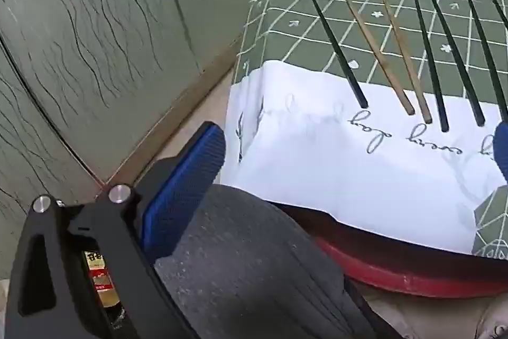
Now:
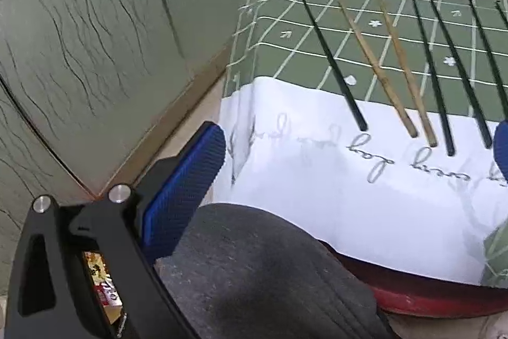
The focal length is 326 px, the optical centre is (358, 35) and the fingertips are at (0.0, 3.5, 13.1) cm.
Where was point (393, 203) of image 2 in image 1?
[391, 174]
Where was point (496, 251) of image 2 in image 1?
[486, 221]
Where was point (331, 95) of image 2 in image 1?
[335, 77]
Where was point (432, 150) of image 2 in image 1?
[427, 126]
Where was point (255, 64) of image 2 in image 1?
[264, 50]
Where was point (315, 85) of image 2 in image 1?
[321, 68]
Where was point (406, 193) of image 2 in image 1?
[402, 165]
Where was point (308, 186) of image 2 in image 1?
[312, 159]
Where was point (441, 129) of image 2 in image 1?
[436, 108]
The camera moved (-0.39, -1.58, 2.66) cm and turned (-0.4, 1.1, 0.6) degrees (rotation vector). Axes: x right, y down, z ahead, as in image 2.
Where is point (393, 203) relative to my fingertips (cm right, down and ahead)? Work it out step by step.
In image 1: (391, 174)
Lens distortion: too large to triangulate
Depth ≈ 21.4 cm
Right of the camera ≈ 2.6 cm
Down from the camera ≈ 12.3 cm
Offset = (right, down, depth) - fingertips = (2.6, 12.3, 21.4) - (0.0, 3.5, 13.1) = (2.6, 8.8, 8.3) cm
Would closing now pinch that exact spot? no
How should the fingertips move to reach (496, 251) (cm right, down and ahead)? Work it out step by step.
In image 1: (486, 221)
Lens distortion: too large to triangulate
Depth ≈ 17.9 cm
Right of the camera ≈ 9.8 cm
Down from the camera ≈ 15.4 cm
Offset = (right, down, depth) - fingertips = (9.8, 15.4, 17.9) - (0.0, 3.5, 13.1) = (9.8, 11.9, 4.8) cm
Would closing now pinch that exact spot? no
